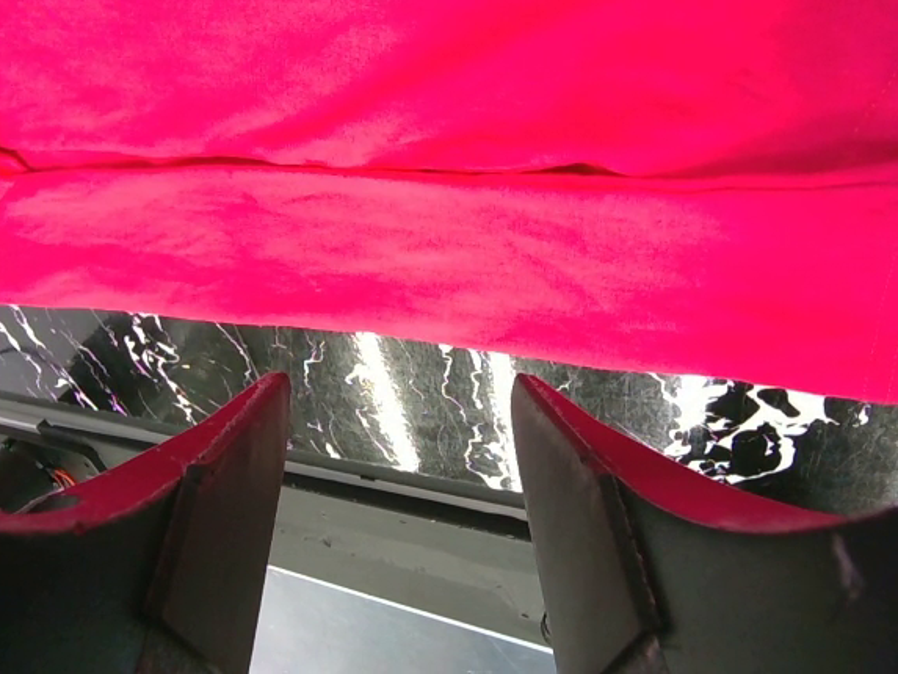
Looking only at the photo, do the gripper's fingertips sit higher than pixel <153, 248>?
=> No.
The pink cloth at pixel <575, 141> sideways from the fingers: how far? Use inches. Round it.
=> I'd say 2 inches to the right.
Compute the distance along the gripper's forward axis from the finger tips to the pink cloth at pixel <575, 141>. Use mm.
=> 84 millimeters ahead.
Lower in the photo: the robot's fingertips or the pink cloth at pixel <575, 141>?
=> In the photo, the robot's fingertips appear lower than the pink cloth at pixel <575, 141>.
